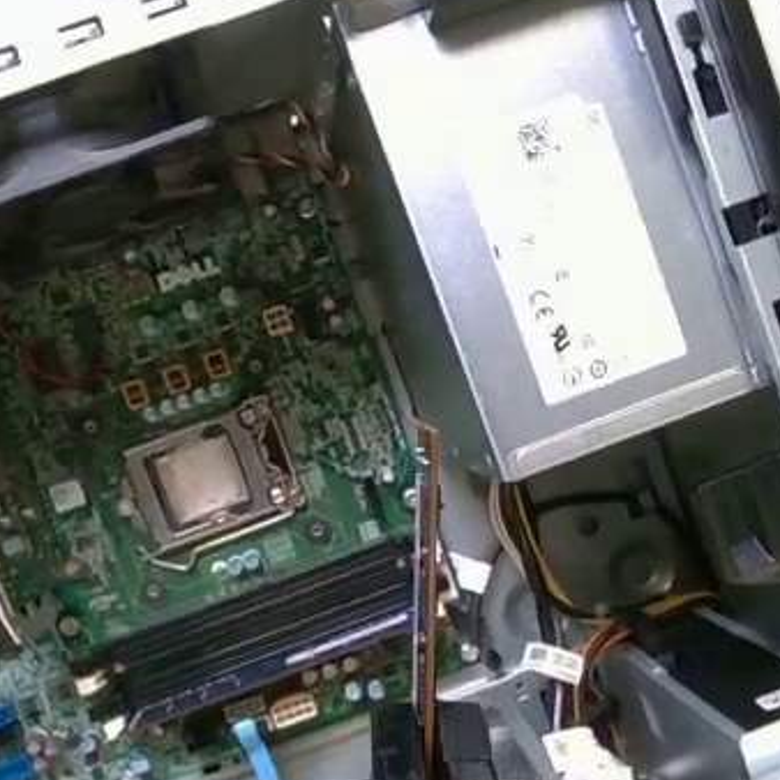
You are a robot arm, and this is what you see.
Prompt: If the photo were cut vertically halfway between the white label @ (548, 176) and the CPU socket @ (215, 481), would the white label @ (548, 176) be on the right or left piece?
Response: Right.

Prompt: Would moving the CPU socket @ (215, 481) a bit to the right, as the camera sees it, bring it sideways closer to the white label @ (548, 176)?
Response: Yes.

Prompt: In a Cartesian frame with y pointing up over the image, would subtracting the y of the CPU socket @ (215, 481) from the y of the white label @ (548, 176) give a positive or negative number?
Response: Positive.

